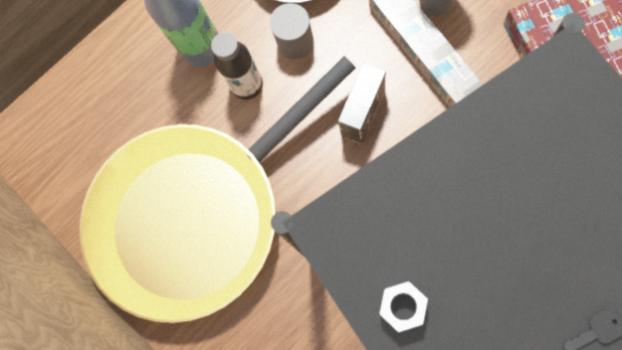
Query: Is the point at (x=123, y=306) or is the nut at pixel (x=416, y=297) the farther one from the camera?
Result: The point at (x=123, y=306), it's more distant.
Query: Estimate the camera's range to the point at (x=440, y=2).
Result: About 83.9 cm from the camera.
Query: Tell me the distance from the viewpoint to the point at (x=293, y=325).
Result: About 81.8 cm.
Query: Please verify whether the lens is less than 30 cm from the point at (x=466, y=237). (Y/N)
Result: N
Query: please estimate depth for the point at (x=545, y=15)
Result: 82.4 cm or so.
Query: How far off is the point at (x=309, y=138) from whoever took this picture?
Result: I'd say 86.7 cm.
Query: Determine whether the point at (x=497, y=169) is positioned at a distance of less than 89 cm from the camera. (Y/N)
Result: Y
